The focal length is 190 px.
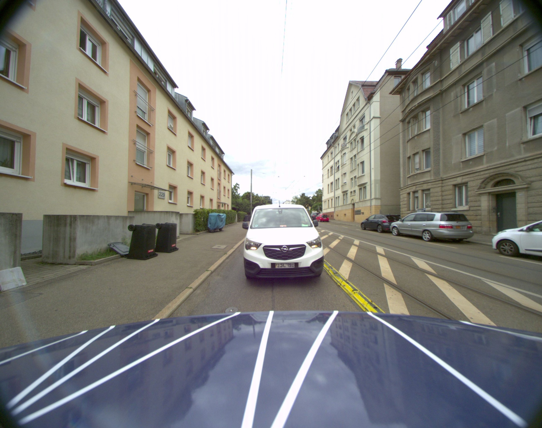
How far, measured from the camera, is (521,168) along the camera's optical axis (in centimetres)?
952

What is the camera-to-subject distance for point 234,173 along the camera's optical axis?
1351 inches

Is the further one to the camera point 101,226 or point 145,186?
point 145,186

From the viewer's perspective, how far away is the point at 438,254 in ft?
24.3

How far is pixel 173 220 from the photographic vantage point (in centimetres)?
911

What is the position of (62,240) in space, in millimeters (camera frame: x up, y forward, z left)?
(-614, 4727, 5209)

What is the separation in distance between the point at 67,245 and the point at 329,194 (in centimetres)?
3998

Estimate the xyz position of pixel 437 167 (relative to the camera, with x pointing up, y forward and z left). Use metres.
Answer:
(3.62, 14.28, -12.39)

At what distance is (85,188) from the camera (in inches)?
304

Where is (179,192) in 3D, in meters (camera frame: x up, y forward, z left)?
(1.80, 14.88, 7.27)

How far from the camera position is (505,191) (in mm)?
10023

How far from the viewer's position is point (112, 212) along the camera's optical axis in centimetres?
876

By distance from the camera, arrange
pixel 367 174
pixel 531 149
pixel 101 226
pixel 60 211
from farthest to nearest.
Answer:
pixel 367 174 → pixel 531 149 → pixel 60 211 → pixel 101 226

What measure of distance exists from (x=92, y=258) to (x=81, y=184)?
452 cm

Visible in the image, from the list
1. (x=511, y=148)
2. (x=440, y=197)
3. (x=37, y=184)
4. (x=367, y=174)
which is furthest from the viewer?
(x=367, y=174)

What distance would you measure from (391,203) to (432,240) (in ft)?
46.2

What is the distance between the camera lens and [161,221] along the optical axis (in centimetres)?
880

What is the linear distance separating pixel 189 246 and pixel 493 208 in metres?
16.6

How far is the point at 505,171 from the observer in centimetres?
1017

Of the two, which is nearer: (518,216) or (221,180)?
(518,216)

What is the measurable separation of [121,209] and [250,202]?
107 ft

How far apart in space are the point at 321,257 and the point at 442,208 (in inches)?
595

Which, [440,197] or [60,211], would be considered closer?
[60,211]
